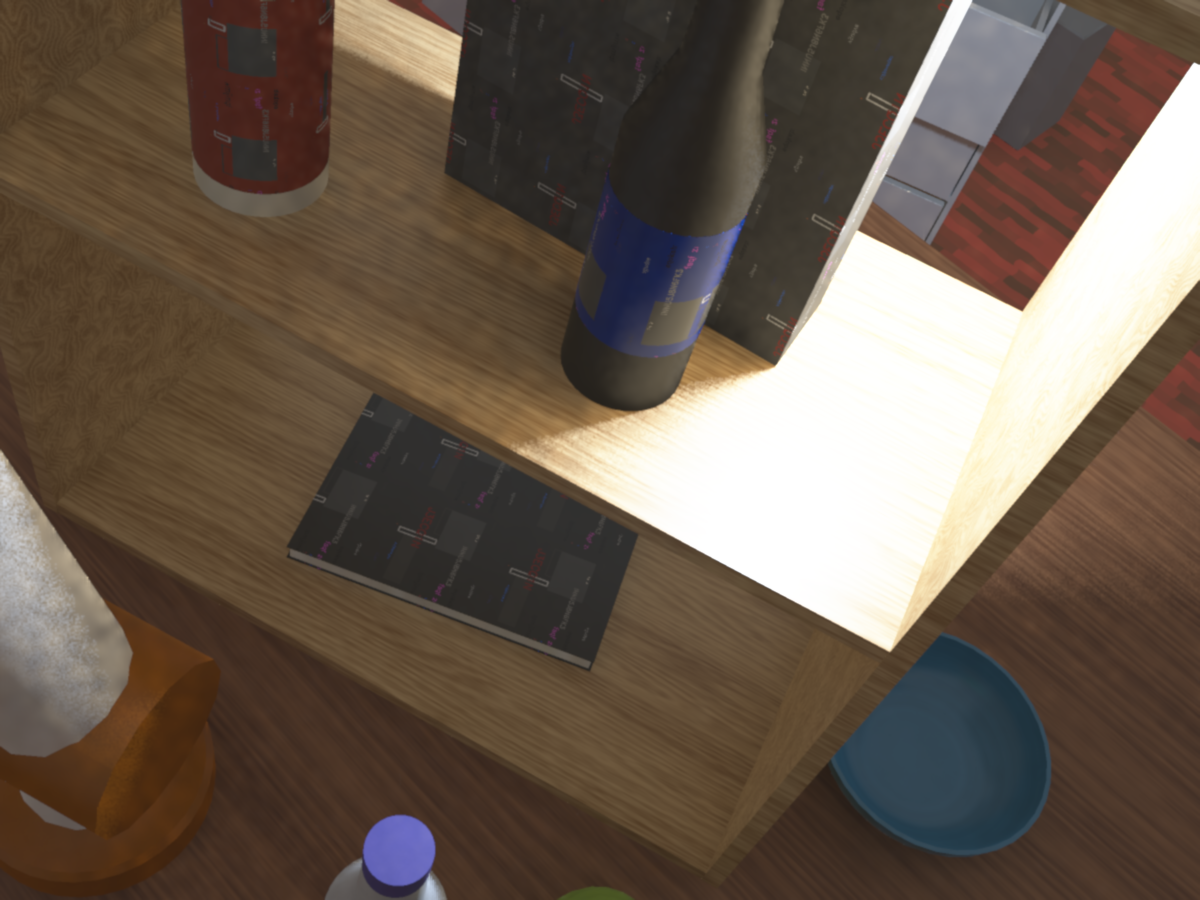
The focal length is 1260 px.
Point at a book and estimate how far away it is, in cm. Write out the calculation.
Position in the image: (464, 537)
Endpoints: (327, 474), (620, 584)
Span in pixels = √((620 − 327)² + (584 − 474)²) = 313 px
Physical span ≈ 21.8 cm
Depth = focal length × physical span ÷ span in pixels = 1260 × 21.8 ÷ 313 = 87.8 cm
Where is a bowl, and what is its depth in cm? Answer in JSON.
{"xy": [949, 756], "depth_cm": 87.3}
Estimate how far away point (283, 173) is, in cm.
60.2
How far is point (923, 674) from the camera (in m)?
0.895
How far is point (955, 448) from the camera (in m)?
0.622
